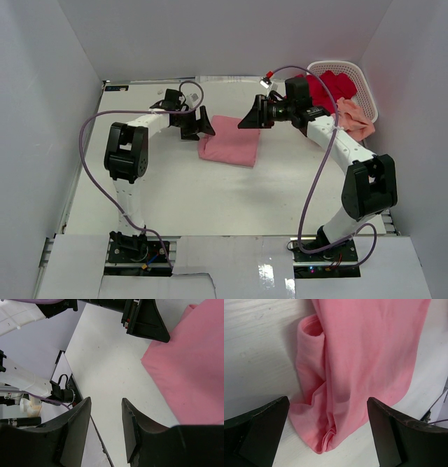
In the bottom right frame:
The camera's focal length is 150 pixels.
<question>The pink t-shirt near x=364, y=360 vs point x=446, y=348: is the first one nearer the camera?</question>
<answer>Yes.</answer>
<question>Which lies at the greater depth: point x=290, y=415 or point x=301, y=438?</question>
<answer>Point x=301, y=438.</answer>
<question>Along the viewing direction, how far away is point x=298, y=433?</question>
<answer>177 millimeters.</answer>
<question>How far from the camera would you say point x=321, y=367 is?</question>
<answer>142 millimeters.</answer>
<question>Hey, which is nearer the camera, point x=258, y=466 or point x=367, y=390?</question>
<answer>Point x=258, y=466.</answer>
